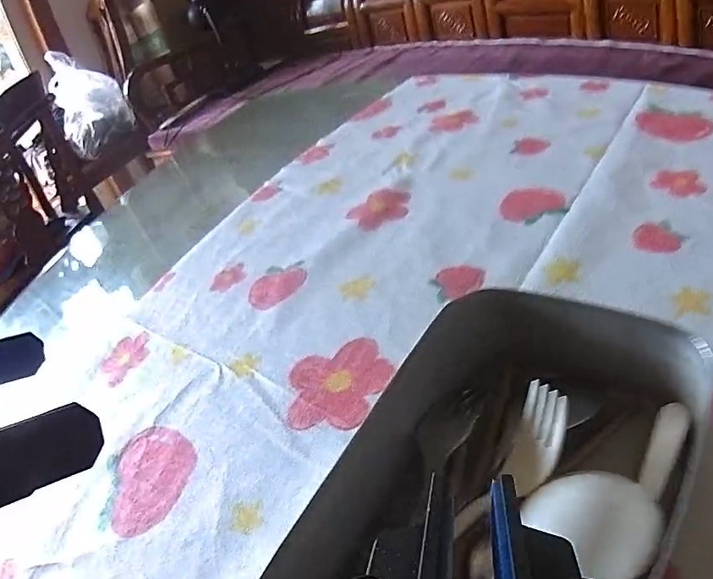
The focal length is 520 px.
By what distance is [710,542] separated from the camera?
6.07 inches

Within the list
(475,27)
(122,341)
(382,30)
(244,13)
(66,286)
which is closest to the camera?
(122,341)

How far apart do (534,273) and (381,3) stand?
1.382 m

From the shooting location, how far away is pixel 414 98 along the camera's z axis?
63.5 cm

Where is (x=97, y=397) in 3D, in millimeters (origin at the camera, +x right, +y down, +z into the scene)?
(-214, 78, 380)

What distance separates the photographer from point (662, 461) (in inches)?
6.99

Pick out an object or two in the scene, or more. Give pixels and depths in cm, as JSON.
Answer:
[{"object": "round white spoon", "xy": [588, 525], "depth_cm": 15.4}, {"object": "white fork", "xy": [541, 418], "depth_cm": 18.9}, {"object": "dark metal fork", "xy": [449, 423], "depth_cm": 24.2}, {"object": "metal tray", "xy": [556, 305], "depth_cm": 21.6}]

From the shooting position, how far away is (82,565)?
0.850 ft

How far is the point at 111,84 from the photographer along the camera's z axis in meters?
1.639

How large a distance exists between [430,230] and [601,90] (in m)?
0.306

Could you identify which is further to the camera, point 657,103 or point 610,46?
point 610,46

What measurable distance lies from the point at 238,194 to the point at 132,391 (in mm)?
275

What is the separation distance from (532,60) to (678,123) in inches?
25.71

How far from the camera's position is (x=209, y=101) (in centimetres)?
155.2

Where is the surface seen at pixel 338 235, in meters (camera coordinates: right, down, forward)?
(-0.015, -0.044, 0.421)

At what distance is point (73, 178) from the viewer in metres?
1.353

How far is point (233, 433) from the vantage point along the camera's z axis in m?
0.297

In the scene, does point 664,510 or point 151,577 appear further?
point 151,577
